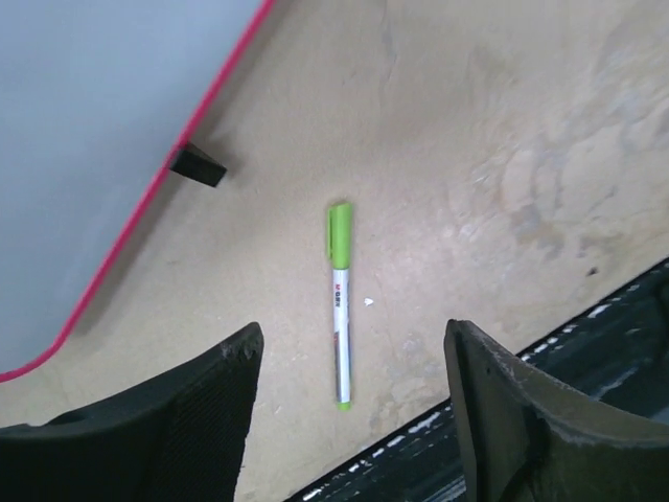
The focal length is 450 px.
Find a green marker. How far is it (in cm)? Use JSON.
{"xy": [341, 209], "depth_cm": 28.3}
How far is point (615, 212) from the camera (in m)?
0.328
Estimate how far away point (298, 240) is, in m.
0.285
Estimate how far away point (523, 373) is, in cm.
10.1
